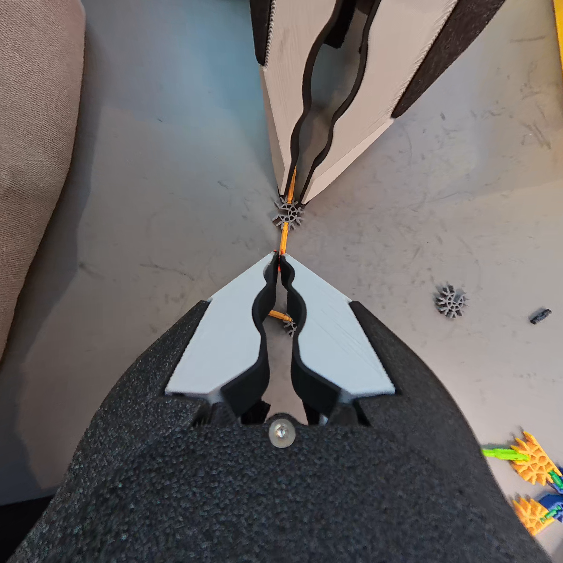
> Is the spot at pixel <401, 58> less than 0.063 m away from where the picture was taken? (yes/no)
No
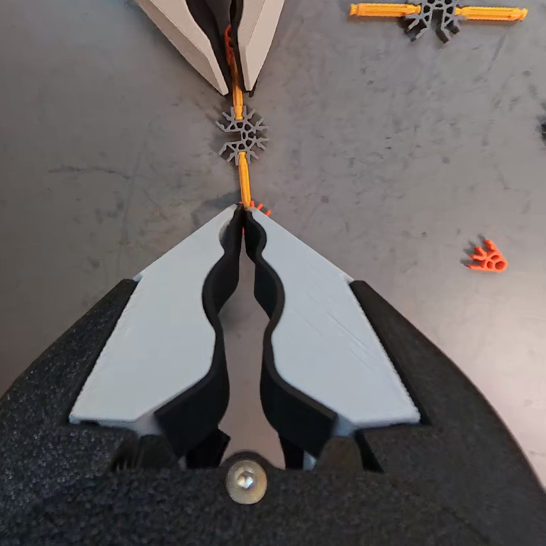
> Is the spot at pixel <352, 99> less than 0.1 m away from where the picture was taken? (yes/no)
No
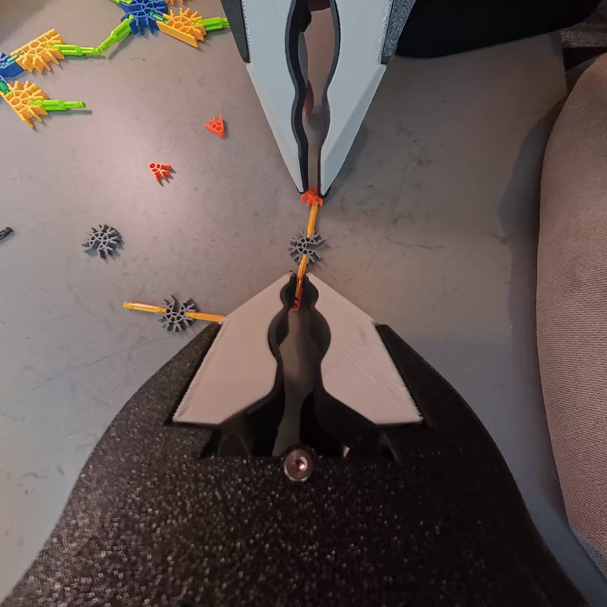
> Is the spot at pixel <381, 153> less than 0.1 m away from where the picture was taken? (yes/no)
No
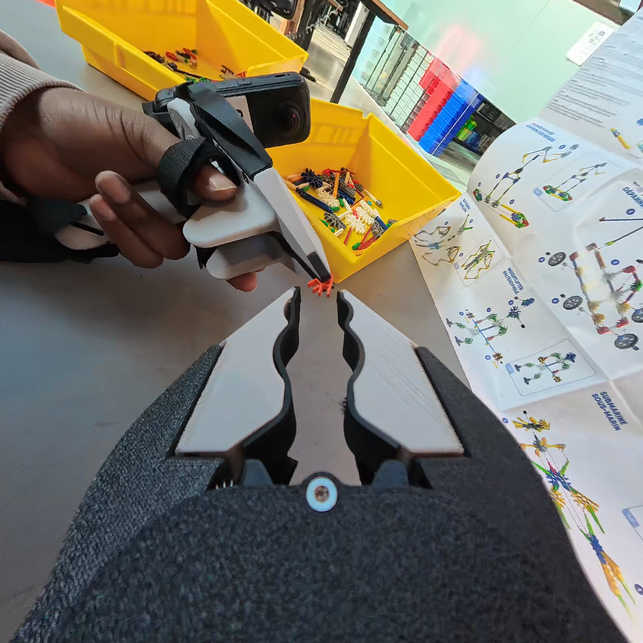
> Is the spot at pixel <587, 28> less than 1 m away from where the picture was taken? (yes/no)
No
